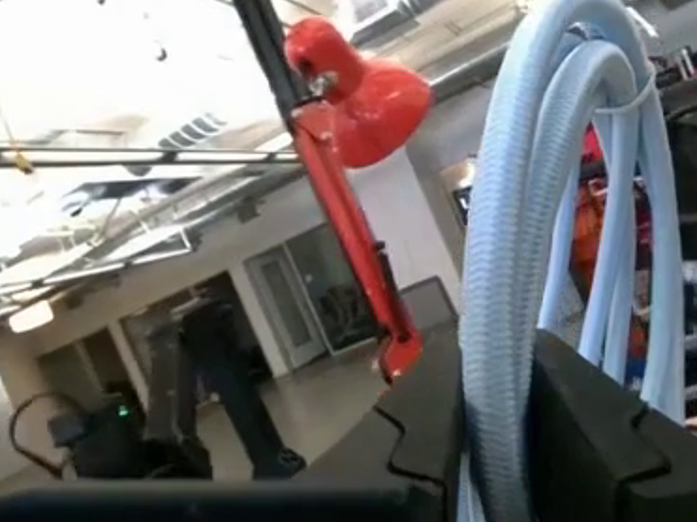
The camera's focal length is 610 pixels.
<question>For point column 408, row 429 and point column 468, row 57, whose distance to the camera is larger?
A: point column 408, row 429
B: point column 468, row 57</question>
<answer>B</answer>
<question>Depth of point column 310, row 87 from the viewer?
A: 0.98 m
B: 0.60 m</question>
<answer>B</answer>
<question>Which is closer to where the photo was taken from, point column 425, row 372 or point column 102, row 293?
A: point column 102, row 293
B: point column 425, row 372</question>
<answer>B</answer>
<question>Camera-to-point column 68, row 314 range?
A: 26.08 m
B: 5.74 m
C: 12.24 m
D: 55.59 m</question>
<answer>B</answer>
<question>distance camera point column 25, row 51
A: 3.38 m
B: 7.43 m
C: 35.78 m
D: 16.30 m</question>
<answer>A</answer>
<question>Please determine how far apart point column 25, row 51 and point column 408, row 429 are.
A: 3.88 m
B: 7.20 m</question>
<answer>A</answer>
